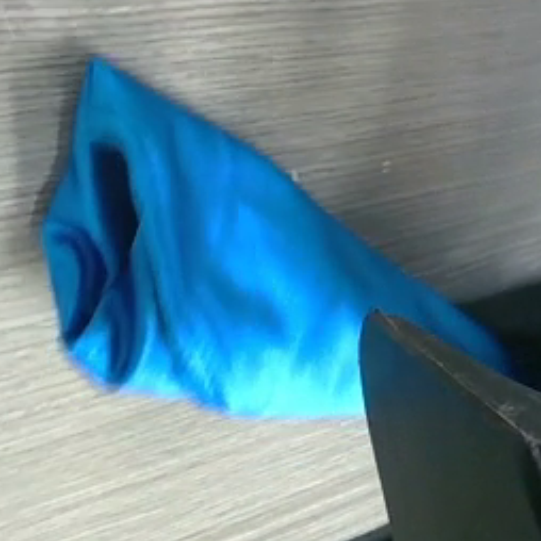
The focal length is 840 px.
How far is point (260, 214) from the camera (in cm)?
20.4
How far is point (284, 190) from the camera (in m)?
0.21
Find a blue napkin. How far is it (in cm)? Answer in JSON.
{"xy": [205, 286], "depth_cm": 19.7}
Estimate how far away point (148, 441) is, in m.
0.26
